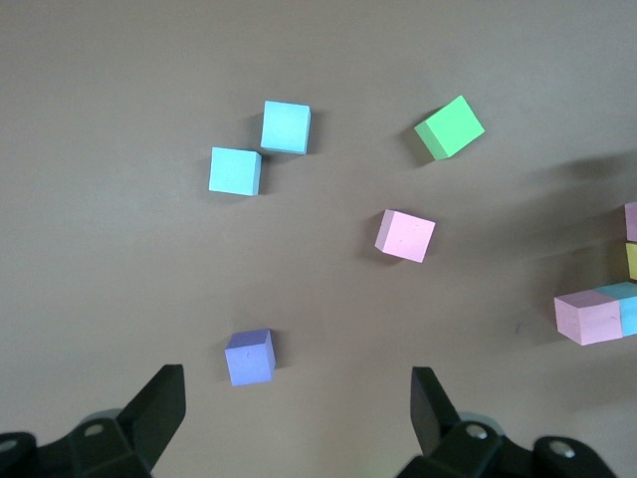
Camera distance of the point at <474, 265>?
Roughly 61.4 centimetres from the viewpoint.
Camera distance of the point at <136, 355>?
Roughly 62.2 centimetres from the viewpoint.
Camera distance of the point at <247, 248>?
Roughly 60.2 centimetres from the viewpoint.
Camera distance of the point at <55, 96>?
Roughly 56.3 centimetres from the viewpoint.
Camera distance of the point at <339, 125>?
Roughly 57.8 centimetres from the viewpoint.
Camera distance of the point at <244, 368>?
Roughly 56.8 centimetres from the viewpoint.
